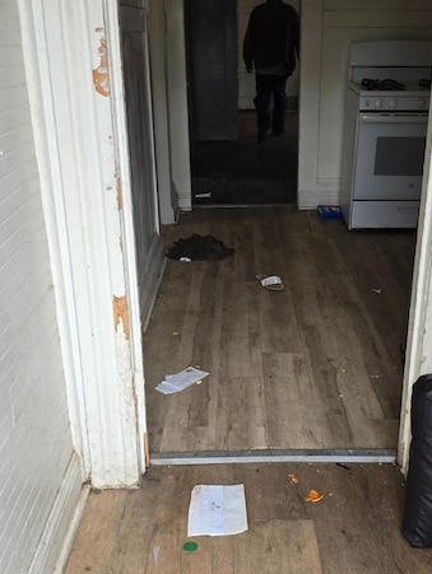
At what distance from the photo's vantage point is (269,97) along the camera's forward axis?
7.81 meters

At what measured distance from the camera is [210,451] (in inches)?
91.5

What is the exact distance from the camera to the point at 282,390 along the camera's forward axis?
2.72 m

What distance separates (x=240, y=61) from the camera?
10.8 m

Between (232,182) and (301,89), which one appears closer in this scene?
(301,89)

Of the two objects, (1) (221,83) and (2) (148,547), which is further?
(1) (221,83)

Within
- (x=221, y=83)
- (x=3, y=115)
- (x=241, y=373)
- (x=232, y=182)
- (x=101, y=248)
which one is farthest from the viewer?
(x=221, y=83)

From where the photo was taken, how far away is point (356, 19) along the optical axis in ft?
16.4

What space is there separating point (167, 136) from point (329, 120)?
1.22 m

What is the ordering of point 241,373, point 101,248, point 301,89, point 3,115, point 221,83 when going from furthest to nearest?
point 221,83 → point 301,89 → point 241,373 → point 101,248 → point 3,115

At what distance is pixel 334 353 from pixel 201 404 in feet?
2.35

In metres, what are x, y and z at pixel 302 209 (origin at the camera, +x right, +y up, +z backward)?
(0.65, 0.57, -5.36)

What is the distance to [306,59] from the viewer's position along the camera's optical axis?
5.05 metres

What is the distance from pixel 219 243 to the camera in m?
4.49

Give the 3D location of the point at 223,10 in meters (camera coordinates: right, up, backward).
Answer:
(0.09, 2.81, -7.62)

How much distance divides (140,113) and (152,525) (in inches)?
89.2

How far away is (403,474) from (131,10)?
2313 millimetres

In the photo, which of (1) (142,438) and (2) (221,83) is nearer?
(1) (142,438)

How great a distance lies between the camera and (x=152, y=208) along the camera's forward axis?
405cm

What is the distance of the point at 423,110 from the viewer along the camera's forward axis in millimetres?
4468

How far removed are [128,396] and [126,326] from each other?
0.72 feet

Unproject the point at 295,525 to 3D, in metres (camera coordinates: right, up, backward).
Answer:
(0.23, -0.68, -1.98)

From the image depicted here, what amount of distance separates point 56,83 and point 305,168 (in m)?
3.66
